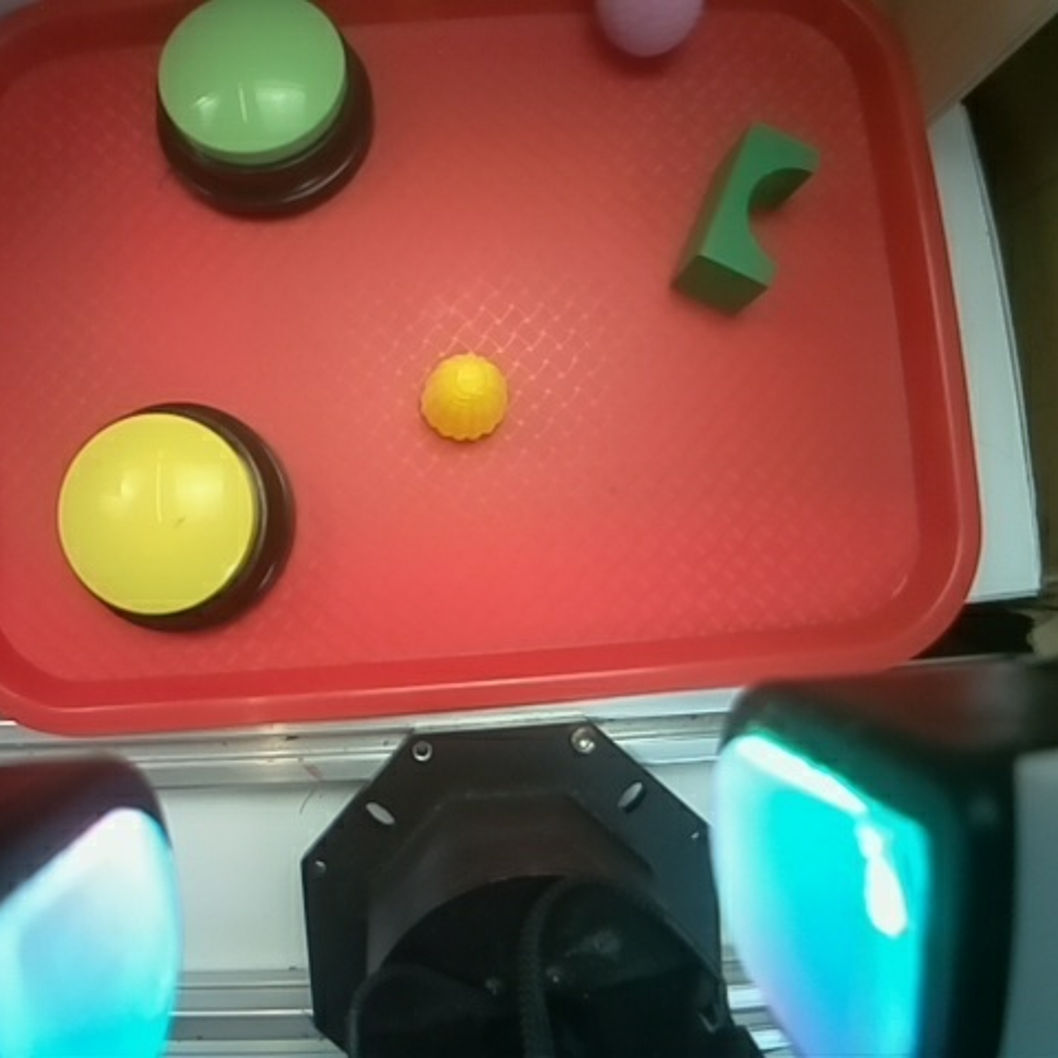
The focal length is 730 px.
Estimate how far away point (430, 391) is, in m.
0.28
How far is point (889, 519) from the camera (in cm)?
28.9
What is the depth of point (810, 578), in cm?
28.8
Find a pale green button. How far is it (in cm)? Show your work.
Position in the image: (252, 78)
Edge pixels: (159, 82), (344, 82)
Size in the image = 344 − 159 = 185 px
Actual size ≈ 7.0 cm
Depth = focal length × actual size ÷ size in the image = 730 × 7.0 ÷ 185 = 27.6 cm
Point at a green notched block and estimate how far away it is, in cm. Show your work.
Position in the image: (728, 270)
Edge pixels: (712, 306), (781, 132)
Size in the image = √((781 − 712)² + (306 − 132)²) = 187 px
Actual size ≈ 6.7 cm
Depth = focal length × actual size ÷ size in the image = 730 × 6.7 ÷ 187 = 26.2 cm
